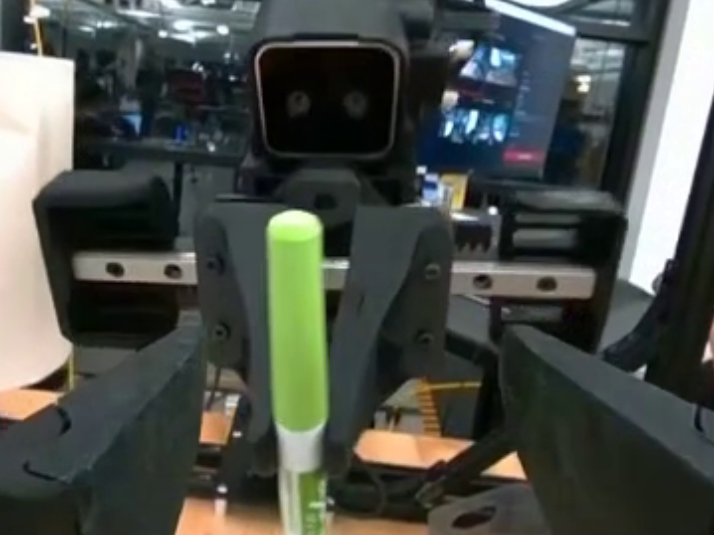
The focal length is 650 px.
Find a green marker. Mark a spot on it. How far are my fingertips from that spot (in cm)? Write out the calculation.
Where the fingertips would meet: at (359, 358), depth ≈ 11.0 cm
Green marker: at (297, 295), depth ≈ 12.6 cm
Forward = object depth - fingertip depth = 12.6 - 11.0 = 1.6 cm
Right of the fingertips ≈ -1.1 cm
Down from the fingertips ≈ -0.9 cm
Distance = √(forward² + right² + down²) = √(1.6² + (-1.1)² + (-0.9)²) = 2.1 cm
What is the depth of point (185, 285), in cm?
23.6
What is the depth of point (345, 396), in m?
0.15
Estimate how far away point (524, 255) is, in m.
0.21
